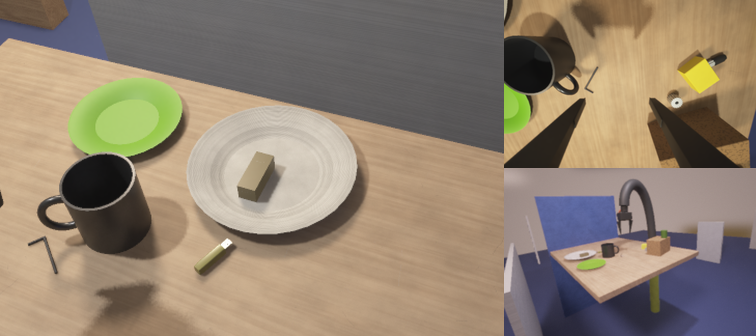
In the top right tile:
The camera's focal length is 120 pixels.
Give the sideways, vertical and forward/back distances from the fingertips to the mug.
left by 0.171 m / up by 0.007 m / forward by 0.136 m
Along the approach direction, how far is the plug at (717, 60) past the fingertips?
0.121 m
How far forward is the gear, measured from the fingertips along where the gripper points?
0.110 m
